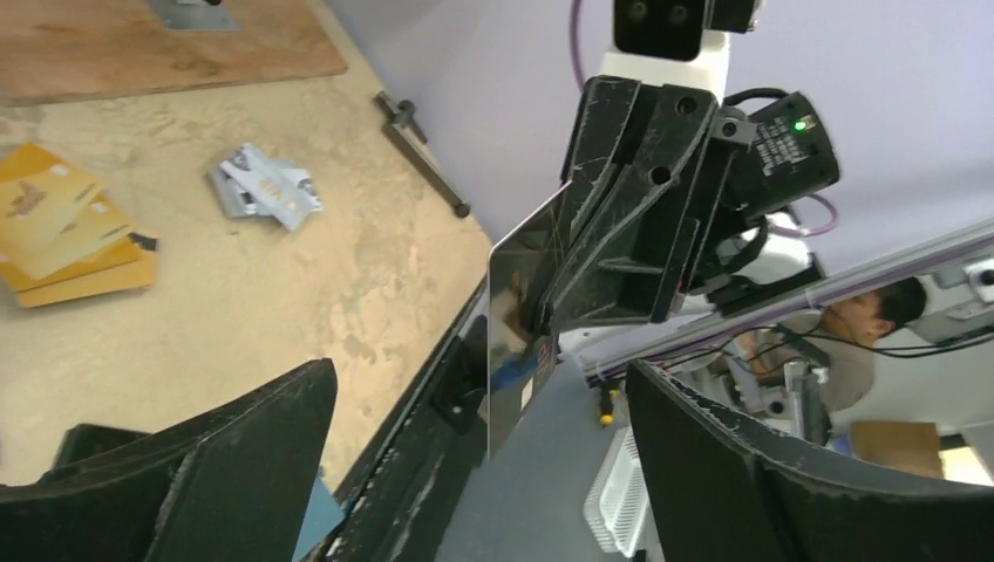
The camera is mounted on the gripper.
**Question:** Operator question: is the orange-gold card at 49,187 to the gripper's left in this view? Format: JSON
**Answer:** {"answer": true}

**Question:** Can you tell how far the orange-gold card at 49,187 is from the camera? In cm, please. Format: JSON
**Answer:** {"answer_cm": 37.4}

